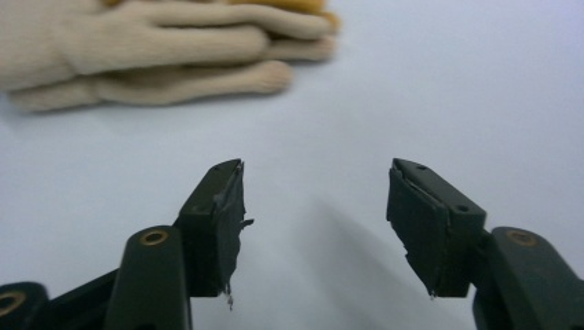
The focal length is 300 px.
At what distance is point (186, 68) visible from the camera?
6.87 inches

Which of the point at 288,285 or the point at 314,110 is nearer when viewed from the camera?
the point at 288,285

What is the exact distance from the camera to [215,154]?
0.164m

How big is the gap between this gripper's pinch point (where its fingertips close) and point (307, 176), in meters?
0.042

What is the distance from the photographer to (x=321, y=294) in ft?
0.411

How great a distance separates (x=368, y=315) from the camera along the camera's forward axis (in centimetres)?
11.9

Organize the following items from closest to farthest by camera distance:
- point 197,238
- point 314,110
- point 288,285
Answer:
point 197,238, point 288,285, point 314,110

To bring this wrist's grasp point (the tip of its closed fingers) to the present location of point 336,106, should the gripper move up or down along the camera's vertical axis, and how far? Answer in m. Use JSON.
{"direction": "up", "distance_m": 0.044}

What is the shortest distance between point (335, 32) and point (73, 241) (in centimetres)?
19.4

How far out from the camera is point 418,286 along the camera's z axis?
125 millimetres

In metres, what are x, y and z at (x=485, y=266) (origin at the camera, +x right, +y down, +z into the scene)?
(0.043, 0.022, 0.066)

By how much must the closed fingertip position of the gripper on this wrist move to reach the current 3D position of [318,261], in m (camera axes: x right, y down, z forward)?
(0.003, 0.034, 0.020)

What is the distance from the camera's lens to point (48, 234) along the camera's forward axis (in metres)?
0.146

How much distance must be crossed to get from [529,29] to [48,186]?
0.314 metres

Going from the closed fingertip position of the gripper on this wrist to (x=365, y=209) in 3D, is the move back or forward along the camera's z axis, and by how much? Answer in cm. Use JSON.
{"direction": "forward", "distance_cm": 3.1}

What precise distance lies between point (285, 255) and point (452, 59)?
0.543 feet

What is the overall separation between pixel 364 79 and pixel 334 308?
135mm

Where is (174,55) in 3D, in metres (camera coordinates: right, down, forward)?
(-0.062, -0.059, 0.159)

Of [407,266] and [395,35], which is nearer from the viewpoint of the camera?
[407,266]

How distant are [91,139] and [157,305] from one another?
162mm

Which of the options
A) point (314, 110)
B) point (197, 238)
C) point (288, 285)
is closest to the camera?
point (197, 238)

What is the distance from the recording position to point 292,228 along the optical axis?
0.141 metres

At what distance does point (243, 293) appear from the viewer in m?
0.128

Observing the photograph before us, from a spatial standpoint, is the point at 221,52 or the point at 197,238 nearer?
the point at 197,238

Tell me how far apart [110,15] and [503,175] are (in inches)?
8.56

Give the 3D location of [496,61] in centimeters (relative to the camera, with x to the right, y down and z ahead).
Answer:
(13.3, -6.8, 19.1)

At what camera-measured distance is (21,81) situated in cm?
15.8
